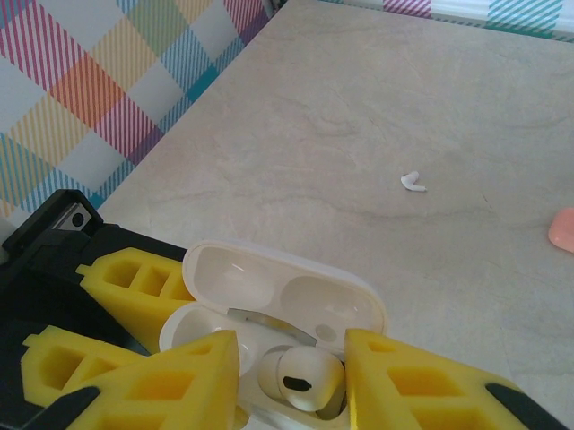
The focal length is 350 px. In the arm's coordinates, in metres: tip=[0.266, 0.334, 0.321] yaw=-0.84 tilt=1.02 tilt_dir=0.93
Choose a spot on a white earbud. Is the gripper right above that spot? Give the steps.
White earbud: pixel (300, 379)
Spot straight below the gripper: (288, 348)
Error right in the image ≈ 0.004 m
Error up in the image ≈ -0.008 m
Image right, in the arm's axes = (cos(yaw), sin(yaw)) = (cos(-0.84), sin(-0.84)) = (0.667, -0.745)
Image up, in the arm's axes = (-sin(yaw), cos(yaw)) = (0.745, 0.667)
Move = error right × image right + error up × image up = 0.004 × (0.667, -0.745) + (-0.008) × (0.745, 0.667) = (-0.003, -0.008) m
Target = tip + move = (0.266, 0.334) + (-0.003, -0.008) = (0.263, 0.326) m
Length of the move = √((-0.003)² + (-0.008)²) = 0.009 m
Lined up (within 0.02 m)? 0.009 < 0.02, so yes
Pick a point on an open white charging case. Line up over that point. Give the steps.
Open white charging case: pixel (279, 296)
Spot straight below the gripper: (288, 348)
Error right in the image ≈ -0.002 m
Error up in the image ≈ 0.014 m
Image right, in the arm's axes = (cos(yaw), sin(yaw)) = (cos(-0.84), sin(-0.84)) = (0.667, -0.745)
Image up, in the arm's axes = (-sin(yaw), cos(yaw)) = (0.745, 0.667)
Move = error right × image right + error up × image up = -0.002 × (0.667, -0.745) + 0.014 × (0.745, 0.667) = (0.009, 0.011) m
Target = tip + move = (0.266, 0.334) + (0.009, 0.011) = (0.275, 0.345) m
Length of the move = √(0.009² + 0.011²) = 0.014 m
Already lined up (within 0.02 m)? 0.014 < 0.02, so yes
